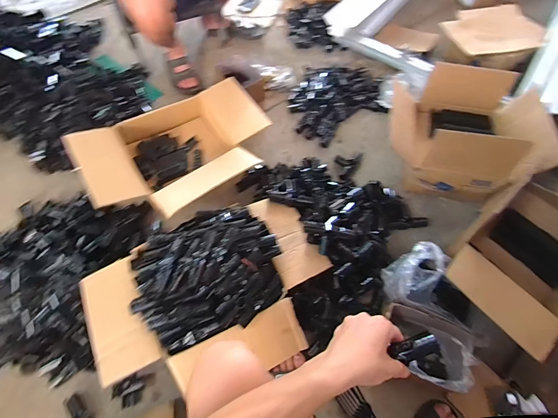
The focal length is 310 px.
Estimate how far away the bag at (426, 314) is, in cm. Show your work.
Endpoints: (414, 244), (462, 393)
True span ≈ 40.4 cm
Span in pixels = √((462 - 414)² + (393 - 244)²) = 157 px
Depth = focal length × true span / span in pixels = 310 × 40.4 / 157 = 79.8 cm
